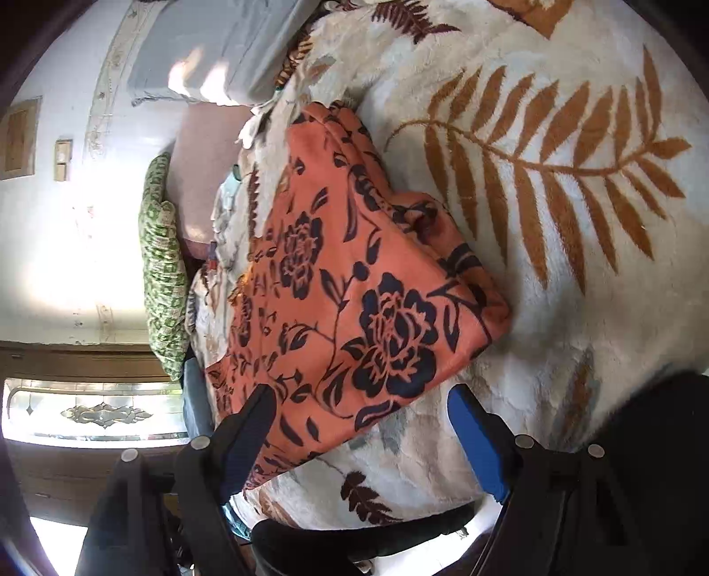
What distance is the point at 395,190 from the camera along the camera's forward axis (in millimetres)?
164

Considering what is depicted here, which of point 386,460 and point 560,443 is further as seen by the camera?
point 386,460

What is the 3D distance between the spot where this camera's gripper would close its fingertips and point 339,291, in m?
0.072

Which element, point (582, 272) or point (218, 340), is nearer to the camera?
point (582, 272)

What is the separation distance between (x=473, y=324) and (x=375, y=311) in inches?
2.38

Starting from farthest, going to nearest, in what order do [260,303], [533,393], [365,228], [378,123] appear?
[260,303] > [378,123] > [365,228] > [533,393]

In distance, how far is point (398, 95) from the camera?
159 mm

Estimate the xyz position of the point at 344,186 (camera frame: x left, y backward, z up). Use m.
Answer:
(0.010, -0.155, 0.076)

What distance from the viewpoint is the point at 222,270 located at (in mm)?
589

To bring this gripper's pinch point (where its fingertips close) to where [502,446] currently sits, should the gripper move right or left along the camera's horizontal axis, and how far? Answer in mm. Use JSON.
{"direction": "right", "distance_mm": 43}

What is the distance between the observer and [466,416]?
8.9 centimetres

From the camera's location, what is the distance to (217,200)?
56.5 cm

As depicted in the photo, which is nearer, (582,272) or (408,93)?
(582,272)

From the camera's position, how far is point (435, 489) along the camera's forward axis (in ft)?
0.502

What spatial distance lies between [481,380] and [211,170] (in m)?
0.714

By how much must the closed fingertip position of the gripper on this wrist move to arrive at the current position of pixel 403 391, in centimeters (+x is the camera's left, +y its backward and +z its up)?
(-2.0, -0.6, -0.6)

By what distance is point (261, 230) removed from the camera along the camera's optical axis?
403 millimetres

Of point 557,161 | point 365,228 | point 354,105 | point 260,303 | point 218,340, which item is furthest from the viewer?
point 218,340

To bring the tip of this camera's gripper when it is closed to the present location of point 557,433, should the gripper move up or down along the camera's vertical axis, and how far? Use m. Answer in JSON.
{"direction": "down", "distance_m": 0.023}

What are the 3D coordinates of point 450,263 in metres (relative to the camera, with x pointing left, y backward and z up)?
(-0.044, -0.127, 0.022)

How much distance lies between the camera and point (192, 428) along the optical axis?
2.259 feet

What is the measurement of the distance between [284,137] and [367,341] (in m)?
0.389

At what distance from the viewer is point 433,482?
153 mm

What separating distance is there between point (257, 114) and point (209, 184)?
0.241 meters

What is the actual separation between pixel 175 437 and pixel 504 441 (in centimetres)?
149.7

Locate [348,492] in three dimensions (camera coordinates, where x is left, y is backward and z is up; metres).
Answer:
(0.012, -0.214, -0.170)

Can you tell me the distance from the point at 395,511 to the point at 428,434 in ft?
0.312
